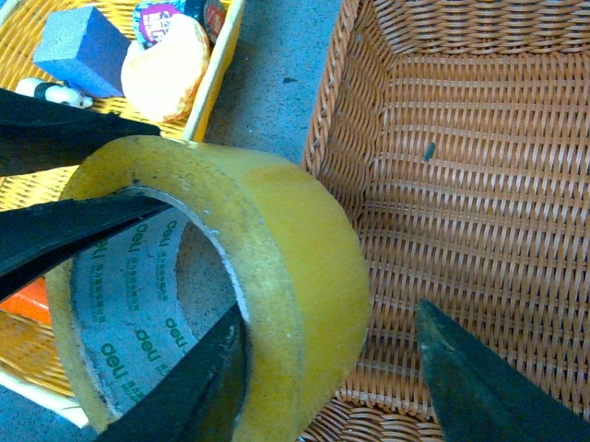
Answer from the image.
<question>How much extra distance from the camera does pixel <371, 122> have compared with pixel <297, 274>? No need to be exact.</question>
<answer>Approximately 8 inches</answer>
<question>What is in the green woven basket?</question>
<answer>The woven basket is brown, and it looks nearly empty.</answer>
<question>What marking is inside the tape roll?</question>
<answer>The inside is printed with repeated green "deli" logos and small green characters.</answer>
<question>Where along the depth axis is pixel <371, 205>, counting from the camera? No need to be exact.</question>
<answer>Approximately 11 inches</answer>
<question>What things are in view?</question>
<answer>A roll of tape held by black gripper fingers, a brown woven basket, and a yellow basket holding a blue block and other small items.</answer>
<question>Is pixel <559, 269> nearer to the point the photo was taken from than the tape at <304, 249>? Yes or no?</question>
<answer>No</answer>
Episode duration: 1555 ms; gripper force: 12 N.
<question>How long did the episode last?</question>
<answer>The episode lasted 1555 ms.</answer>
